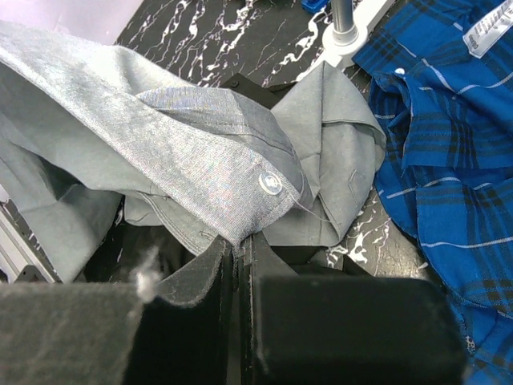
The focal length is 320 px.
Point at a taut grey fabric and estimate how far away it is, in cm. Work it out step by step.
Pixel: (329, 122)
Edges: (320, 245), (332, 67)
Size in the image = sqrt((332 - 320)^2 + (245 - 67)^2) = 178 px
Physical size: about 19.4 cm
Depth = focal length * physical size / size in the image = 320 * 19.4 / 178 = 34.9 cm
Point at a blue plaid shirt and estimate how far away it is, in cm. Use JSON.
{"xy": [441, 100], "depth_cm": 30.2}
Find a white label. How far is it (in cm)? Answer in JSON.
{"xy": [486, 31], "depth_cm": 29.6}
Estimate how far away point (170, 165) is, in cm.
13.2
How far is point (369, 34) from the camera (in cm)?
40.2
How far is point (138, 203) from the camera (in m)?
0.437
